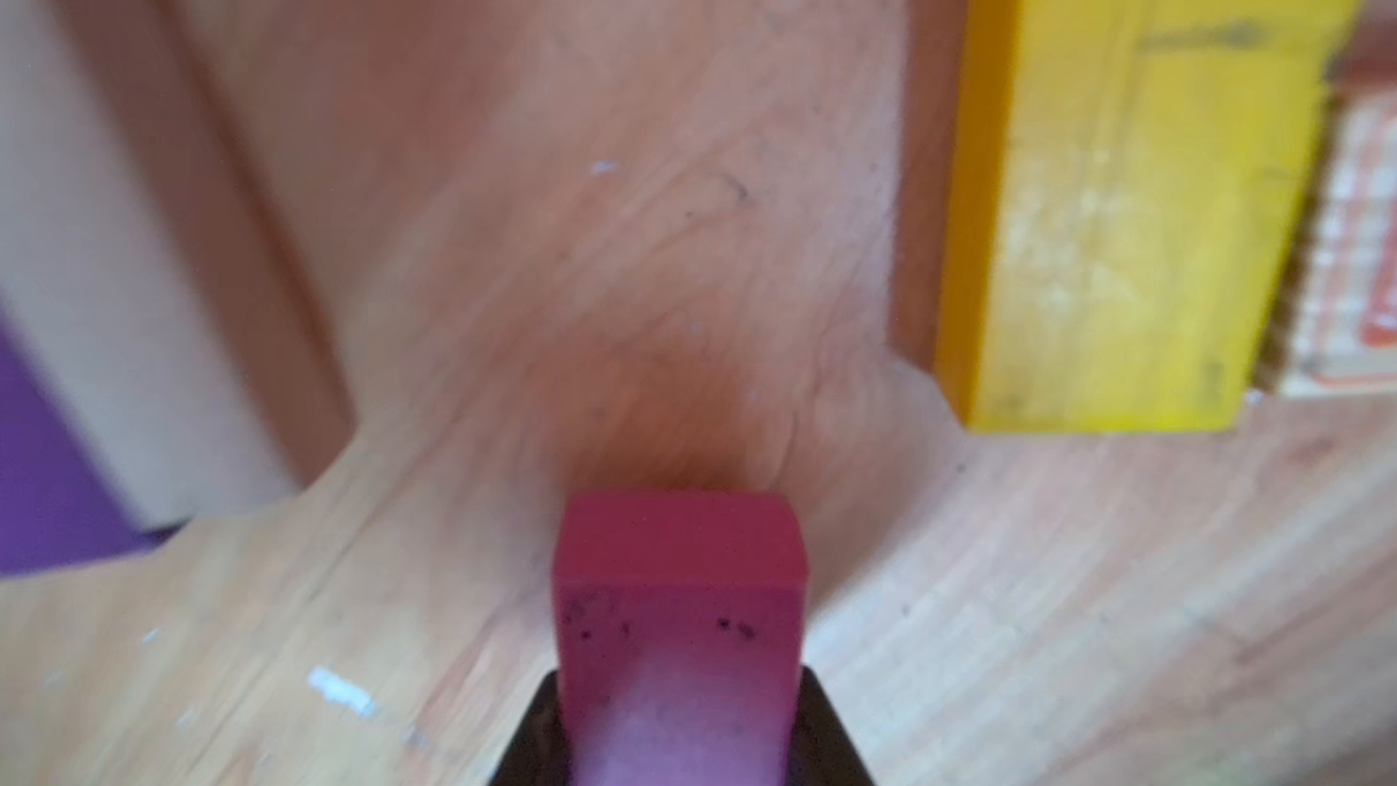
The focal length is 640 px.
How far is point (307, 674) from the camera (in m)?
0.117
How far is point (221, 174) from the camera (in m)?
0.078
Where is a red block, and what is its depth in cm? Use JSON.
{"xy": [678, 570], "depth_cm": 7.1}
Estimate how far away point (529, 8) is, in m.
0.074
